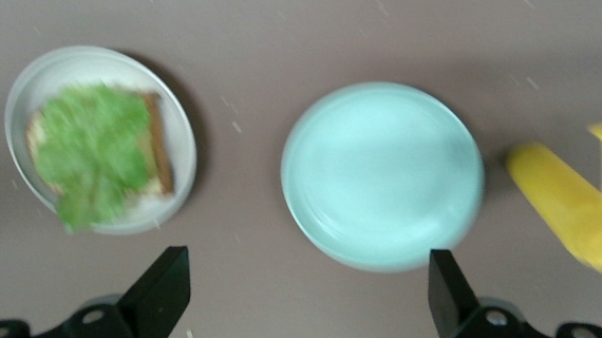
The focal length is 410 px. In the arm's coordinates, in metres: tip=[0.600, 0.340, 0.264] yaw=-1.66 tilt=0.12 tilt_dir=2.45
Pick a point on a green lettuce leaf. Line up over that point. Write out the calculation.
Green lettuce leaf: pixel (93, 150)
Spot straight below the gripper: (345, 113)
Gap right in the image: about -0.259 m
Gap up in the image: about -0.035 m
Image right, in the arm's axes = (cos(yaw), sin(yaw)) = (cos(-1.66), sin(-1.66)) = (-0.089, -0.996)
Image up, in the arm's axes = (-sin(yaw), cos(yaw)) = (0.996, -0.089)
Move = gap right * image right + gap up * image up = -0.259 * (-0.089, -0.996) + (-0.035) * (0.996, -0.089) = (-0.012, 0.261) m
Goal = tip + move = (0.600, 0.340) + (-0.012, 0.261) = (0.588, 0.601) m
Distance to move = sqrt((-0.012)^2 + 0.261^2) = 0.261 m
Already lined up (within 0.02 m)? 0.261 >= 0.02, so no
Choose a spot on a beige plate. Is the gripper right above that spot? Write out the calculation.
Beige plate: pixel (63, 66)
Spot straight below the gripper: (345, 113)
Gap right in the image: about -0.287 m
Gap up in the image: about 0.051 m
Image right, in the arm's axes = (cos(yaw), sin(yaw)) = (cos(-1.66), sin(-1.66)) = (-0.089, -0.996)
Image up, in the arm's axes = (-sin(yaw), cos(yaw)) = (0.996, -0.089)
Move = gap right * image right + gap up * image up = -0.287 * (-0.089, -0.996) + 0.051 * (0.996, -0.089) = (0.076, 0.281) m
Goal = tip + move = (0.600, 0.340) + (0.076, 0.281) = (0.676, 0.621) m
Distance to move = sqrt(0.076^2 + 0.281^2) = 0.291 m
Lined up (within 0.02 m)? 0.291 >= 0.02, so no
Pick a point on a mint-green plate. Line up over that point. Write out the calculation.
Mint-green plate: pixel (380, 170)
Spot straight below the gripper: (345, 113)
Gap right in the image: about 0.036 m
Gap up in the image: about -0.062 m
Image right, in the arm's axes = (cos(yaw), sin(yaw)) = (cos(-1.66), sin(-1.66)) = (-0.089, -0.996)
Image up, in the arm's axes = (-sin(yaw), cos(yaw)) = (0.996, -0.089)
Move = gap right * image right + gap up * image up = 0.036 * (-0.089, -0.996) + (-0.062) * (0.996, -0.089) = (-0.065, -0.030) m
Goal = tip + move = (0.600, 0.340) + (-0.065, -0.030) = (0.535, 0.310) m
Distance to move = sqrt((-0.065)^2 + (-0.030)^2) = 0.072 m
Already lined up (within 0.02 m)? 0.072 >= 0.02, so no
